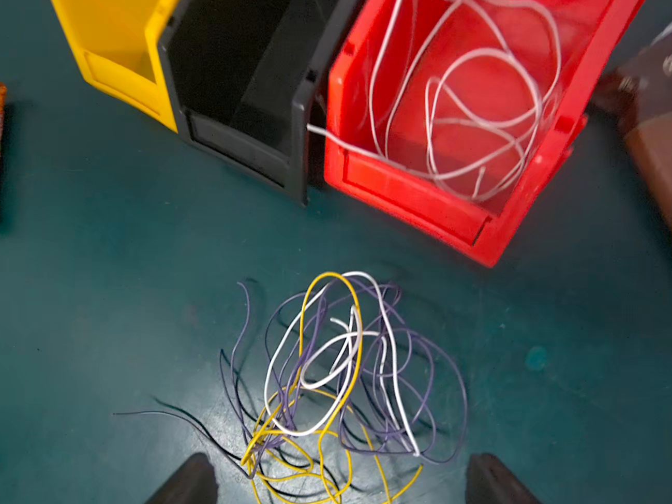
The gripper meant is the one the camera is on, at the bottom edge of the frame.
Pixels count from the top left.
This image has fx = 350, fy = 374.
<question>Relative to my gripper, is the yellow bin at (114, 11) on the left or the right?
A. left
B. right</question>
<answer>A</answer>
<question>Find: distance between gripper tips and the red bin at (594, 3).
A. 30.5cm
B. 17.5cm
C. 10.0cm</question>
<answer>A</answer>
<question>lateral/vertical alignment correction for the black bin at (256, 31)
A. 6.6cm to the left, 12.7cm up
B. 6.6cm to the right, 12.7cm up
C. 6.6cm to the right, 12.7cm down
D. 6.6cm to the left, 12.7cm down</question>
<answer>A</answer>
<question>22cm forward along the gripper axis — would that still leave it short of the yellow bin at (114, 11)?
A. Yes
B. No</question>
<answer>A</answer>
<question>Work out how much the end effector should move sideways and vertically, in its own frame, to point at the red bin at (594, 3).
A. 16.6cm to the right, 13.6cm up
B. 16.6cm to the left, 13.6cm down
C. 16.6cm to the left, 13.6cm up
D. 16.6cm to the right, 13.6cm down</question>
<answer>A</answer>
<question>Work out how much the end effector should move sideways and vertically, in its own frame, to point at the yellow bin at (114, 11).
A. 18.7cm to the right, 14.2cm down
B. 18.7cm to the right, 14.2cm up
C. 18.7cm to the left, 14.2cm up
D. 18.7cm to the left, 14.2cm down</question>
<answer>C</answer>
